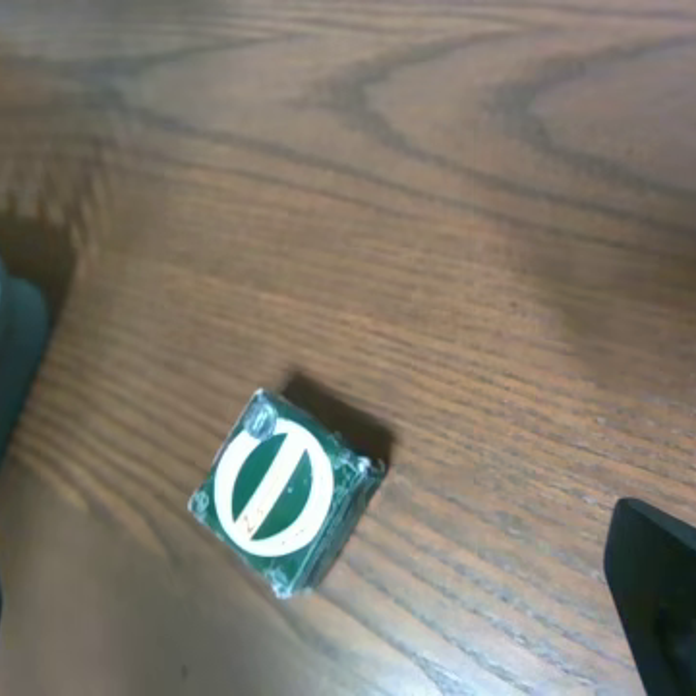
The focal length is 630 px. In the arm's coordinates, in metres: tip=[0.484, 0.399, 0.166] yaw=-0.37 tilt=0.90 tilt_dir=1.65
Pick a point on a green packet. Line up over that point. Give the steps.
Green packet: at (281, 495)
Where the gripper would land: (499, 578)
Gap right in the picture ≈ -0.079 m
Gap up in the picture ≈ 0.032 m
Picture right, in the arm's axes = (cos(yaw), sin(yaw)) = (cos(-0.37), sin(-0.37)) = (0.932, -0.362)
Picture up, in the arm's axes = (-sin(yaw), cos(yaw)) = (0.362, 0.932)
Move = gap right × picture right + gap up × picture up = -0.079 × (0.932, -0.362) + 0.032 × (0.362, 0.932) = (-0.062, 0.058) m
New position = tip + move = (0.484, 0.399) + (-0.062, 0.058) = (0.422, 0.457) m
Length of the move = √((-0.062)² + 0.058²) = 0.085 m
Lined up already (within 0.02 m)? 0.085 ≥ 0.02, so no
